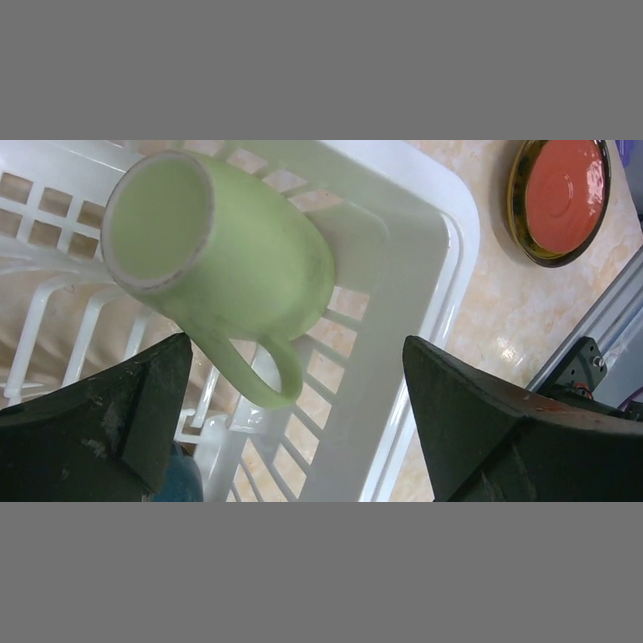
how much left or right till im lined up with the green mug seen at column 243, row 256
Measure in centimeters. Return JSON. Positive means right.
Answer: {"right_cm": -2.0}
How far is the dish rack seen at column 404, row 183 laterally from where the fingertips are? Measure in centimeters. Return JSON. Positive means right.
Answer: {"right_cm": 4.1}
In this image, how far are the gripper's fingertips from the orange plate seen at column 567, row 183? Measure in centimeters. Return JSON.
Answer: {"result_cm": 38.0}
